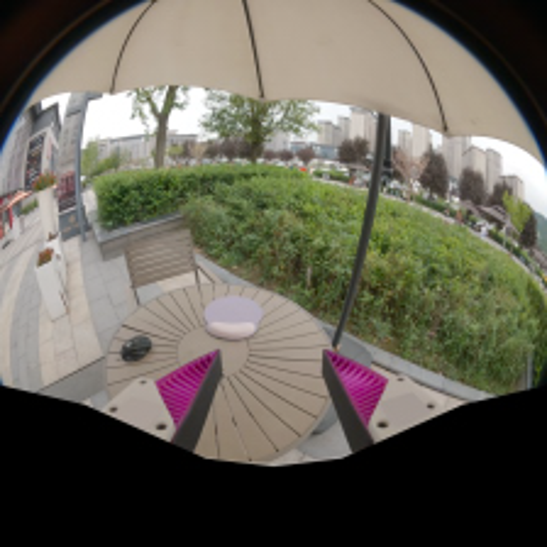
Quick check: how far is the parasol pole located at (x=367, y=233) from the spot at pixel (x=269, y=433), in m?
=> 0.94 meters.
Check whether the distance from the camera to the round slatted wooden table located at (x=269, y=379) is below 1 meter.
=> Yep.
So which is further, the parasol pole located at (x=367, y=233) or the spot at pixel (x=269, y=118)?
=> The spot at pixel (x=269, y=118).
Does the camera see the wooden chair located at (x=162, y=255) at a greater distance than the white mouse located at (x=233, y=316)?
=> Yep.
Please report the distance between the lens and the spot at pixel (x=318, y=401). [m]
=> 0.51 meters.
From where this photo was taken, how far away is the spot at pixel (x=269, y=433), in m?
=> 0.43 meters.
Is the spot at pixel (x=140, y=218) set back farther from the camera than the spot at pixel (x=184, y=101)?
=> Nope.
